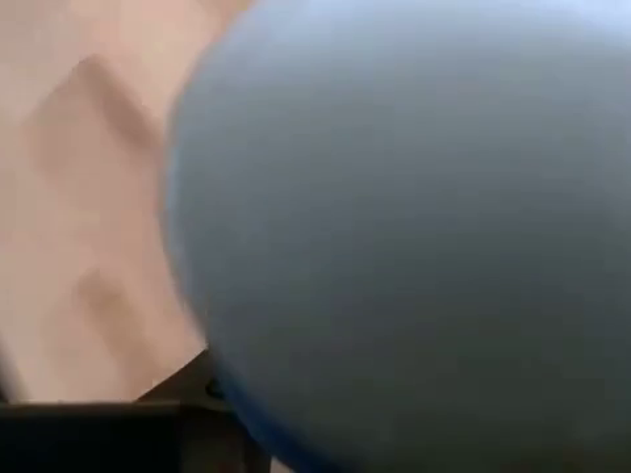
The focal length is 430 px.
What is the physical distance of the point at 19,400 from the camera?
0.469ft

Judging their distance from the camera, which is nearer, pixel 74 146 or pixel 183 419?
pixel 183 419

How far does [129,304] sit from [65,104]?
0.284 ft

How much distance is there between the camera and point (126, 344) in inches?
5.48

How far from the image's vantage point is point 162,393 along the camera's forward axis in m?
0.059

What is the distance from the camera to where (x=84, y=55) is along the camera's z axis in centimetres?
16.6

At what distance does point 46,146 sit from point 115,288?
6.7 centimetres

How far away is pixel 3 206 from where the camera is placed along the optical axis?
0.161 m

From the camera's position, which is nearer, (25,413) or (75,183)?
(25,413)

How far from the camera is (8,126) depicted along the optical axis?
0.552ft

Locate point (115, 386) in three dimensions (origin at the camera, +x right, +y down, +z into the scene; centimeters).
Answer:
(-6.6, 5.0, 13.7)

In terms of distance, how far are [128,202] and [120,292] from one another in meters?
0.032

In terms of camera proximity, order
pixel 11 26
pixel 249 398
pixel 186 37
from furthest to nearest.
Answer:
pixel 11 26 → pixel 186 37 → pixel 249 398

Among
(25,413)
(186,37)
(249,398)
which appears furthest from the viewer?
(186,37)

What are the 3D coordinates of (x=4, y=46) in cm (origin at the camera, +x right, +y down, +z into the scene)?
(-13.5, -8.2, 17.7)

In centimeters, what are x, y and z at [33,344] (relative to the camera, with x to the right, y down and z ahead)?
(-10.1, 3.9, 14.7)

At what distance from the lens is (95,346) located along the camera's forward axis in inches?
5.57

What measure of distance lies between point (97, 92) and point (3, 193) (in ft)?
0.181

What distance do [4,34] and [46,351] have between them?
139 mm

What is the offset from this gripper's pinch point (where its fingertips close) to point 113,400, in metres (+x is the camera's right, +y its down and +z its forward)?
(-0.072, 0.035, 0.027)

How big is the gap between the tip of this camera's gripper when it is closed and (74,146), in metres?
0.123

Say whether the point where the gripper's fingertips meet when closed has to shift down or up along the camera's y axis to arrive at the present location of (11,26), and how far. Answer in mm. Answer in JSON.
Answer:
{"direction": "up", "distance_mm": 110}

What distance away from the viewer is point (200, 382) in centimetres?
6.2

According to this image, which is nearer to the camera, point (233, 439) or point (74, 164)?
point (233, 439)

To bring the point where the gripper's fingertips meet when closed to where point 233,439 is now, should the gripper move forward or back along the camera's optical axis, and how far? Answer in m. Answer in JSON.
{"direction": "back", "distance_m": 0.058}

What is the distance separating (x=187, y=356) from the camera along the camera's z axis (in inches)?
5.28

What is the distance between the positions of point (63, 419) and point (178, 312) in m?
0.107
